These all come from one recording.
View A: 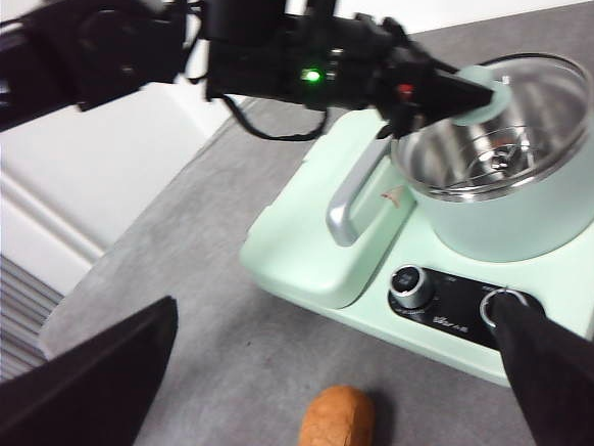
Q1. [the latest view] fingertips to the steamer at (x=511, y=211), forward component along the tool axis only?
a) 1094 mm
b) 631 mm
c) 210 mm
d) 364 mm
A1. c

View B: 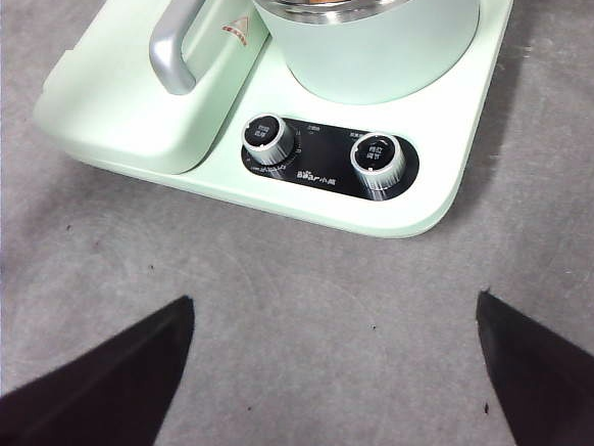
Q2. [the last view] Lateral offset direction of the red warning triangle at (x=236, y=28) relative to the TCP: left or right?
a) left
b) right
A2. a

